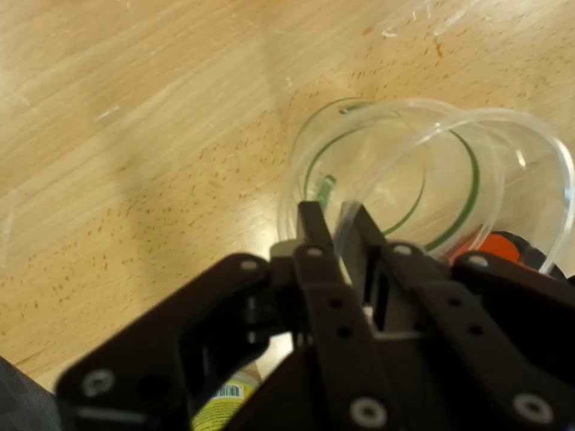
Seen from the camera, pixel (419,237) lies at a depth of 30 cm.
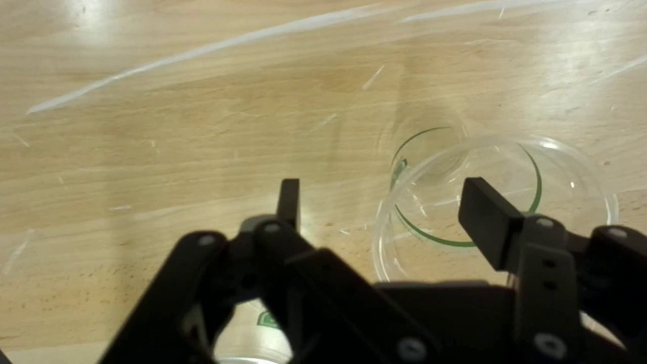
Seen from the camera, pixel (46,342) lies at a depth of 33 cm.
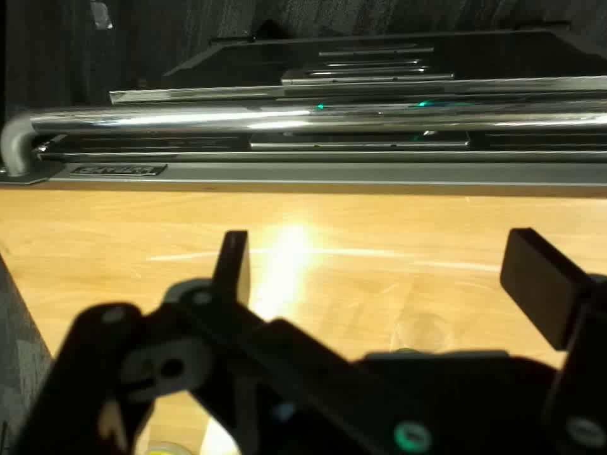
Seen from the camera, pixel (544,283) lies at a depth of 14 cm.
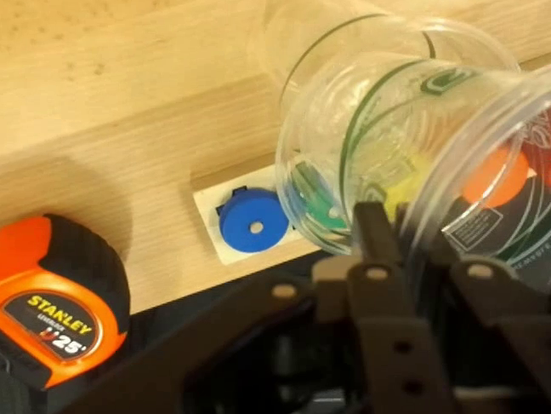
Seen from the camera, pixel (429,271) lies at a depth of 14 cm.
